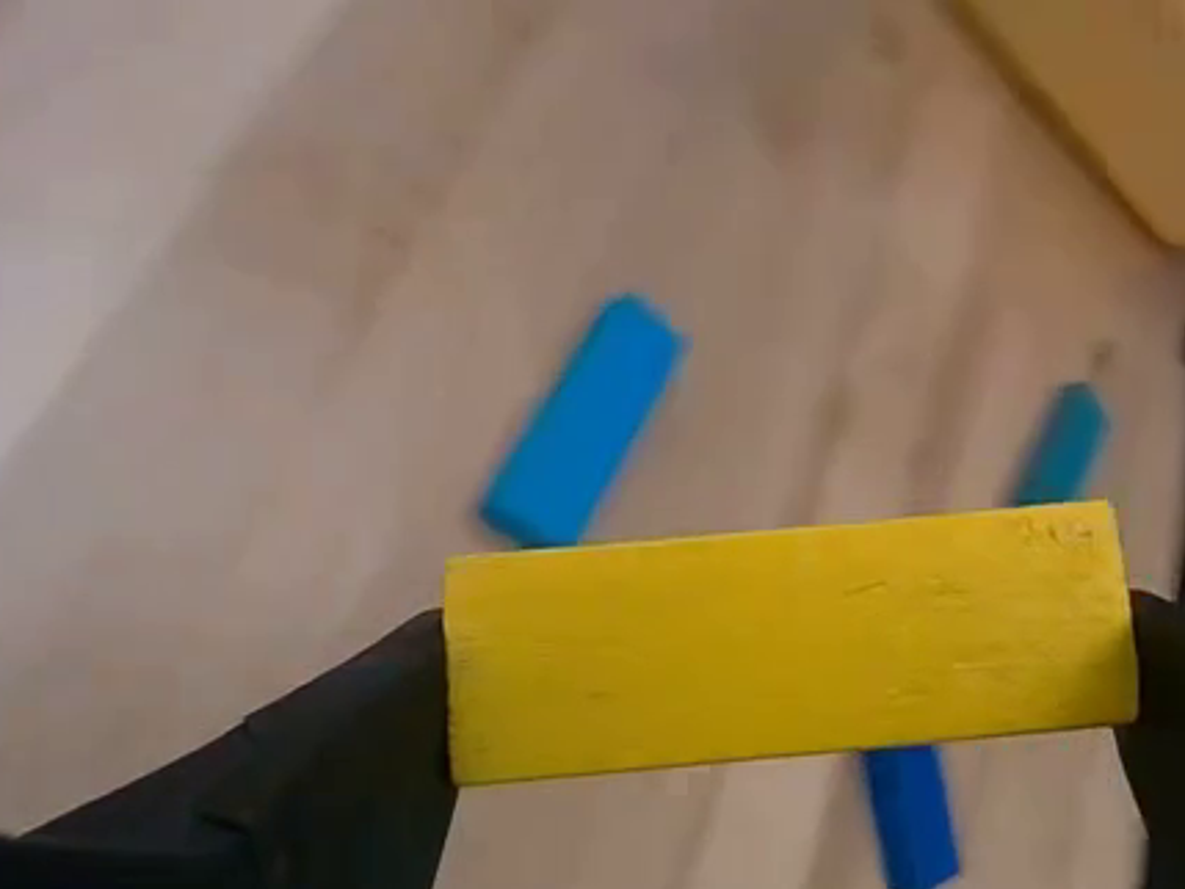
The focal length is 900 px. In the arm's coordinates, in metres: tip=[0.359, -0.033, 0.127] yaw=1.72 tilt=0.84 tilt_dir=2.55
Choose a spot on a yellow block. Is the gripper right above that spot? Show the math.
Yellow block: pixel (791, 644)
Going straight down, the gripper lands at: (755, 661)
Error right in the picture: about -0.008 m (measured in the arm's xy plane; from this camera angle, the point appears right of the landing spot)
Error up in the picture: about 0.001 m
Picture right, in the arm's axes = (cos(yaw), sin(yaw)) = (cos(1.72), sin(1.72)) = (-0.149, 0.989)
Picture up, in the arm's axes = (-sin(yaw), cos(yaw)) = (-0.989, -0.149)
Move = error right * picture right + error up * picture up = -0.008 * (-0.149, 0.989) + 0.001 * (-0.989, -0.149) = (0.000, -0.008) m
Goal = tip + move = (0.359, -0.033) + (0.000, -0.008) = (0.359, -0.041) m
Length of the move = sqrt(0.000^2 + (-0.008)^2) = 0.008 m
Lined up (within 0.02 m)? 0.008 < 0.02, so yes
